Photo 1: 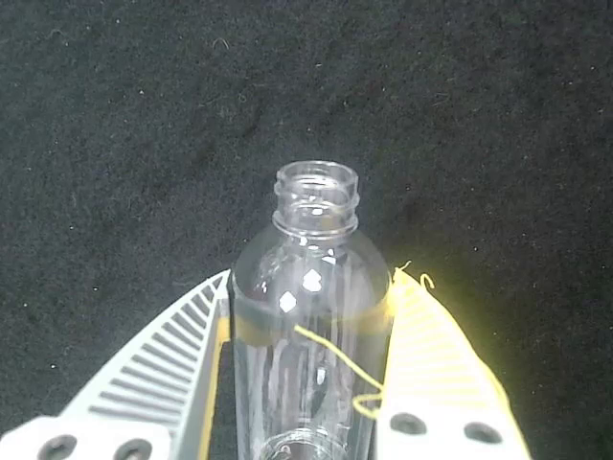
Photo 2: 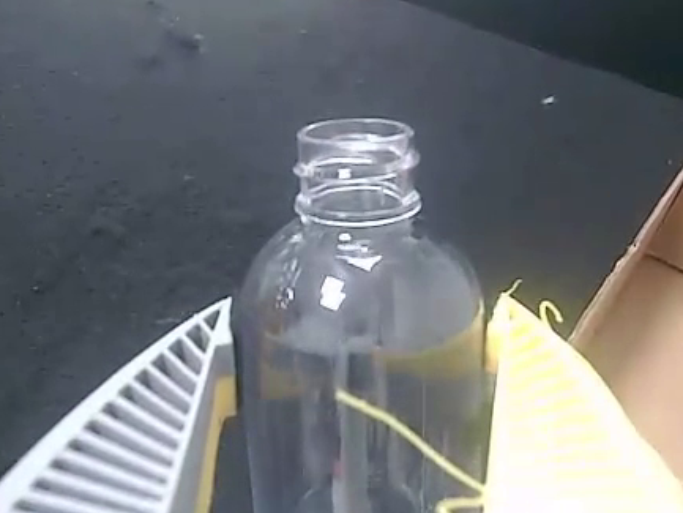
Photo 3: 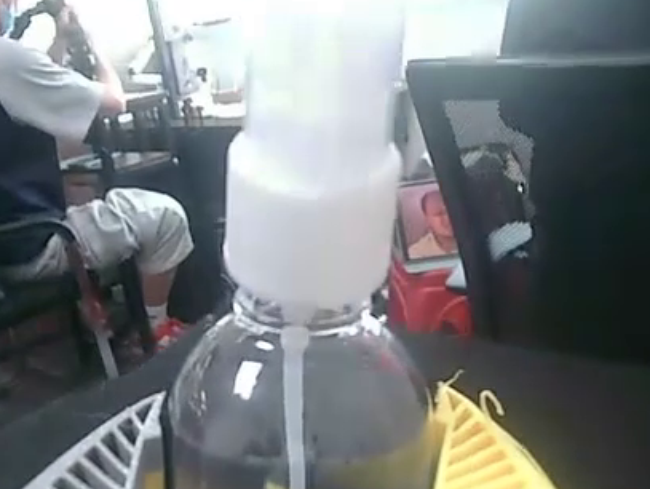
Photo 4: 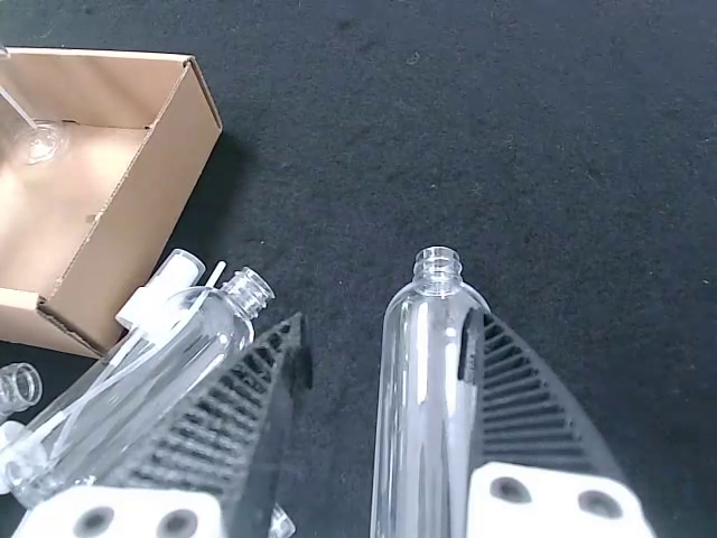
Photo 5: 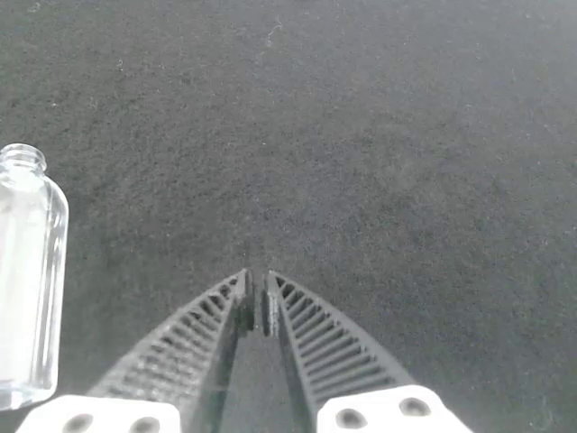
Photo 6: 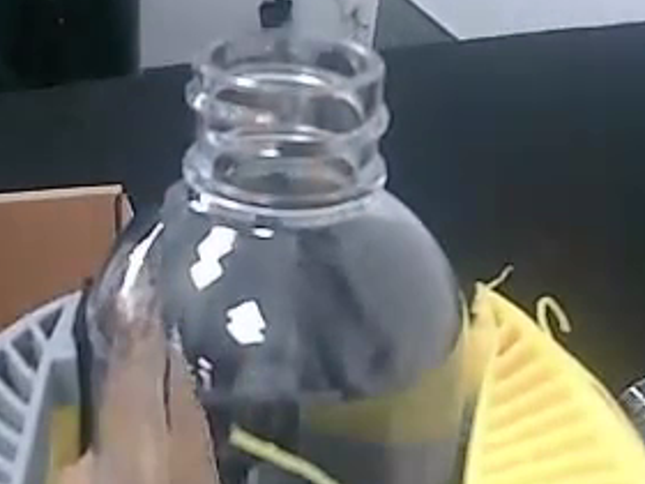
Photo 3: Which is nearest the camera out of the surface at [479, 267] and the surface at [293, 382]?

The surface at [293, 382]

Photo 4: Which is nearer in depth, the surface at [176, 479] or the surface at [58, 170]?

The surface at [176, 479]

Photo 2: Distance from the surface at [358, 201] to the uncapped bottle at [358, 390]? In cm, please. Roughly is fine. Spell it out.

Three centimetres

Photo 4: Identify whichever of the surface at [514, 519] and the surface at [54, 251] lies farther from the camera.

The surface at [54, 251]

